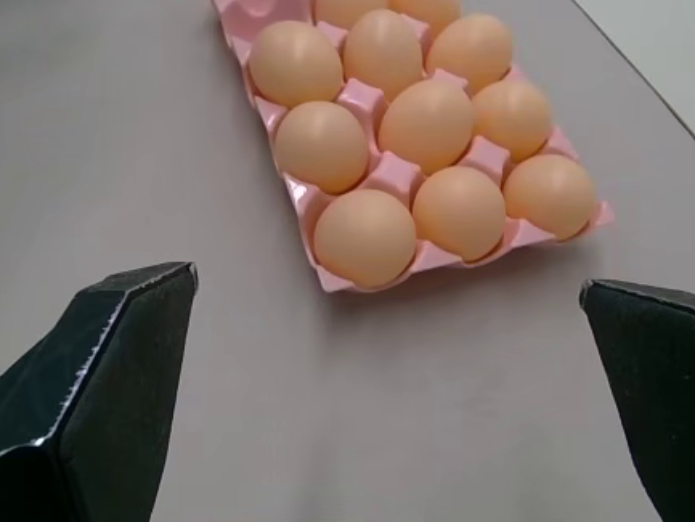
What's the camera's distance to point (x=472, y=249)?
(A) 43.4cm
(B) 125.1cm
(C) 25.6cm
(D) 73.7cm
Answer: (C)
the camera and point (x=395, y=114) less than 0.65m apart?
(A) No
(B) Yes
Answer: (B)
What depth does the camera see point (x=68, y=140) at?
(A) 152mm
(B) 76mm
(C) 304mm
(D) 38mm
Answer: (C)
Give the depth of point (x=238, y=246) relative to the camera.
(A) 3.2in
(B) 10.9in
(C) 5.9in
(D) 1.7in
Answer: (B)
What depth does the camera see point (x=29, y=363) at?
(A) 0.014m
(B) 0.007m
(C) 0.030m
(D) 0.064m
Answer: (D)
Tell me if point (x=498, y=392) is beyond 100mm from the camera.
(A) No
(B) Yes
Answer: (B)
